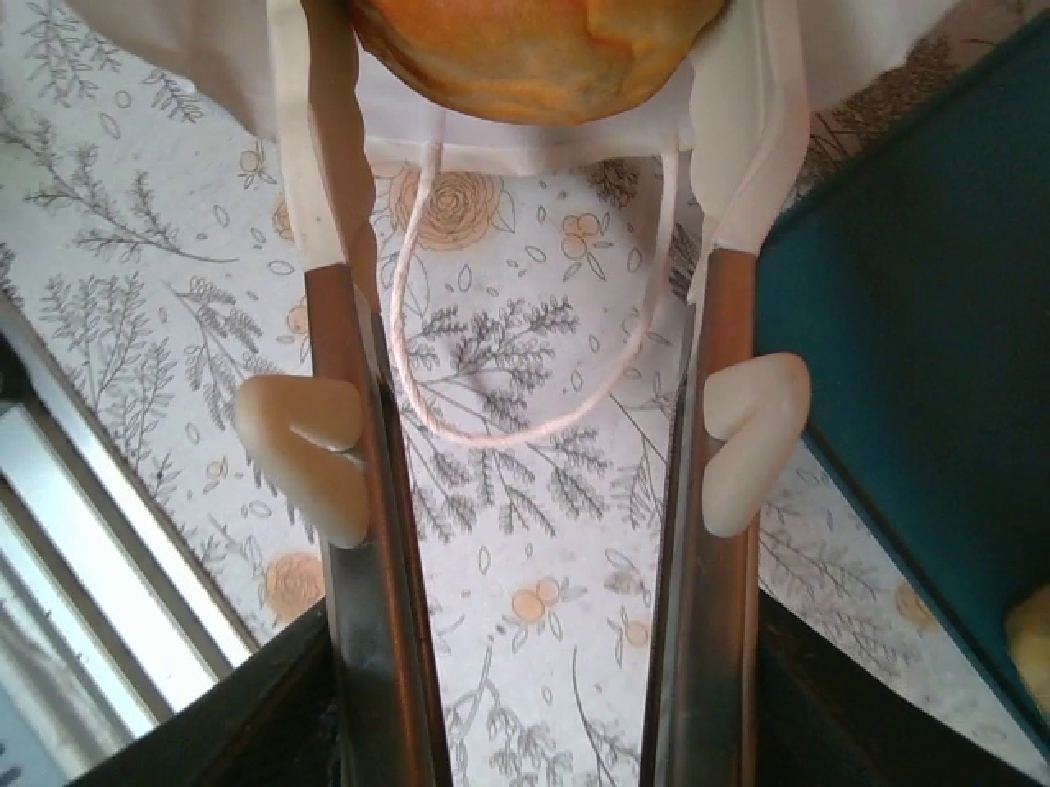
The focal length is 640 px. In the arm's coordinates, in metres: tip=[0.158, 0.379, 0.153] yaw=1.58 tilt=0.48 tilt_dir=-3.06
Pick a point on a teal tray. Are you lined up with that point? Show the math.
Teal tray: at (919, 327)
Going straight down, the gripper lands at: (552, 490)
Error right in the image: about 0.133 m
Error up in the image: about 0.058 m
Image right, in the arm's axes = (cos(yaw), sin(yaw)) = (cos(1.58), sin(1.58)) = (-0.009, 1.000)
Image up, in the arm's axes = (-sin(yaw), cos(yaw)) = (-1.000, -0.009)
Move = error right * image right + error up * image up = 0.133 * (-0.009, 1.000) + 0.058 * (-1.000, -0.009) = (-0.059, 0.132) m
Target = tip + move = (0.158, 0.379) + (-0.059, 0.132) = (0.099, 0.511) m
Length of the move = sqrt((-0.059)^2 + 0.132^2) = 0.145 m
Lined up (within 0.02 m)? 0.145 >= 0.02, so no
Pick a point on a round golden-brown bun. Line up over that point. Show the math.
Round golden-brown bun: at (535, 41)
Going straight down, the gripper lands at: (552, 490)
Error right in the image: about 0.000 m
Error up in the image: about 0.089 m
Image right, in the arm's axes = (cos(yaw), sin(yaw)) = (cos(1.58), sin(1.58)) = (-0.009, 1.000)
Image up, in the arm's axes = (-sin(yaw), cos(yaw)) = (-1.000, -0.009)
Move = error right * image right + error up * image up = 0.000 * (-0.009, 1.000) + 0.089 * (-1.000, -0.009) = (-0.089, -0.001) m
Target = tip + move = (0.158, 0.379) + (-0.089, -0.001) = (0.069, 0.378) m
Length of the move = sqrt((-0.089)^2 + (-0.001)^2) = 0.089 m
Lined up before the move (within 0.02 m)? 0.089 >= 0.02, so no
